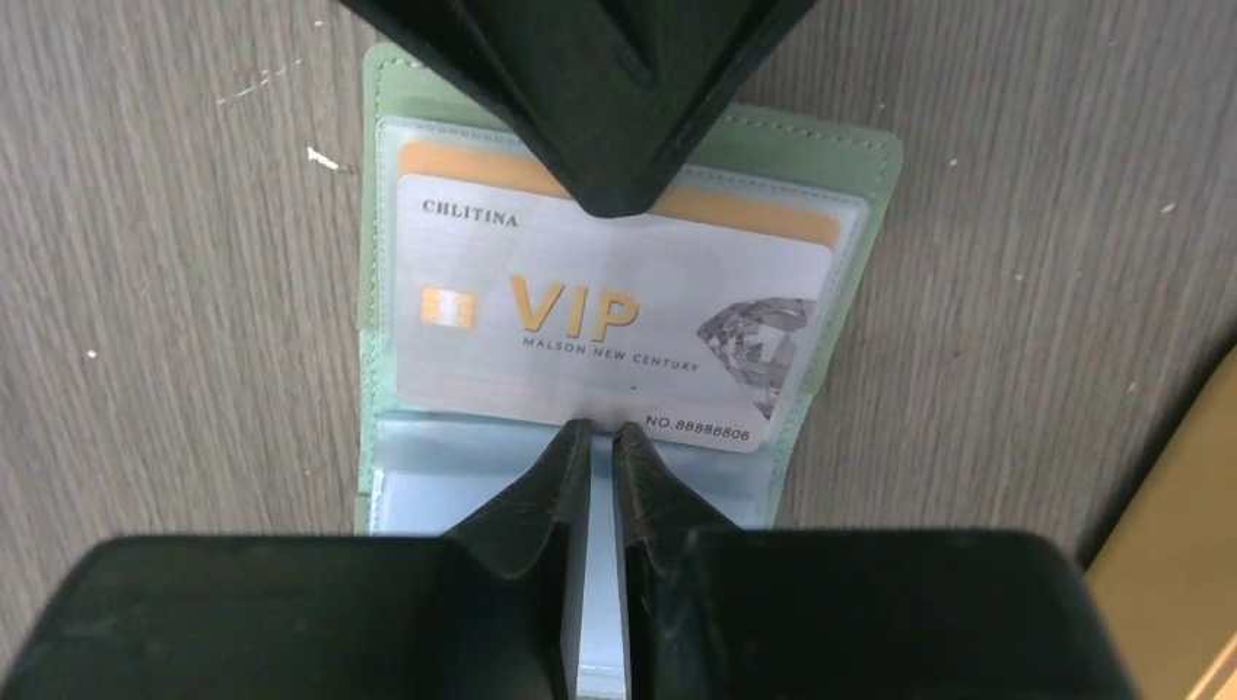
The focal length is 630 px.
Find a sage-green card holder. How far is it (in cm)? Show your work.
Location: (552, 314)
Endpoints: (361, 349), (799, 424)
Size in the image = sqrt((799 - 361)^2 + (424 - 349)^2) = 444 px
Real size: about 10.3 cm
Distance = focal length * real size / size in the image = 630 * 10.3 / 444 = 14.6 cm
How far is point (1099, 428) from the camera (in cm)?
16.0
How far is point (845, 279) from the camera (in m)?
0.139
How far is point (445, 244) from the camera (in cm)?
12.9
